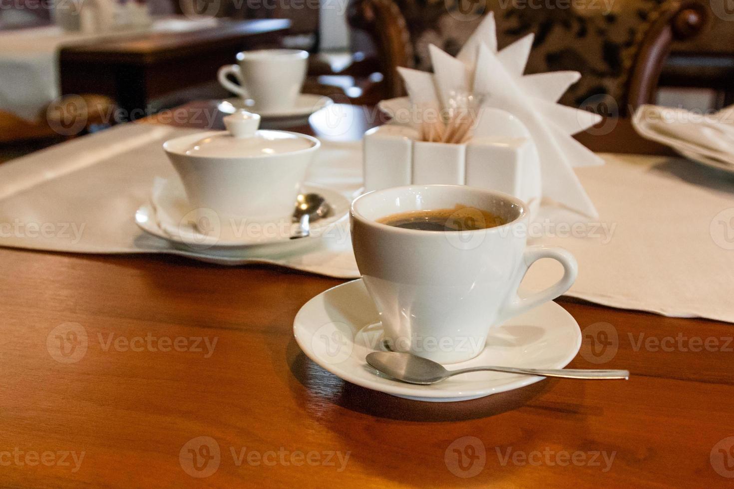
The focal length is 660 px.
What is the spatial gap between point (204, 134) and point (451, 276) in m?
0.40

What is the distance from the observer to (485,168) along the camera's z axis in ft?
2.15

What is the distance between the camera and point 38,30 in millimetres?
2879

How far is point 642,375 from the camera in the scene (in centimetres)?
44

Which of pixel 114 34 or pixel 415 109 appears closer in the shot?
pixel 415 109

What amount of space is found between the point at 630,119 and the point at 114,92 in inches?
64.6

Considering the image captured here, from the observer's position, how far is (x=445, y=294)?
0.41m

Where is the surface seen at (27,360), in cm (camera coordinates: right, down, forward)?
(-24, 8, 46)

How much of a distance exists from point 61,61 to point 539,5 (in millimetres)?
1589

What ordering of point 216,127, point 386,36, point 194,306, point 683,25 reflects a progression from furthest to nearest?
point 386,36 → point 683,25 → point 216,127 → point 194,306

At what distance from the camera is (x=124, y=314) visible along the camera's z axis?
1.75 ft

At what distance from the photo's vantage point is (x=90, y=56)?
7.22ft

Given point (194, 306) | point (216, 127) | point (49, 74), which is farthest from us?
point (49, 74)

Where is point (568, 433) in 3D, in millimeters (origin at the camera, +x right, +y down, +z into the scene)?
(115, 108, 373)

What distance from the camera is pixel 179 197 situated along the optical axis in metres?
0.74

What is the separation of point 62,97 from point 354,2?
112 cm

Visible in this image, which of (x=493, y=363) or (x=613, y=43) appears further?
(x=613, y=43)

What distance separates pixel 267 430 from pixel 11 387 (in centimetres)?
18

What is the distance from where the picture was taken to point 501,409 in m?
0.40

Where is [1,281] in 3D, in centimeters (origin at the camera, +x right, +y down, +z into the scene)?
(-33, 3, 59)

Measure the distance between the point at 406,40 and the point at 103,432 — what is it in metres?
1.57

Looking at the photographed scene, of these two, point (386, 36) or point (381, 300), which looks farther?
point (386, 36)

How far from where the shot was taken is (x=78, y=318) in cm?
52
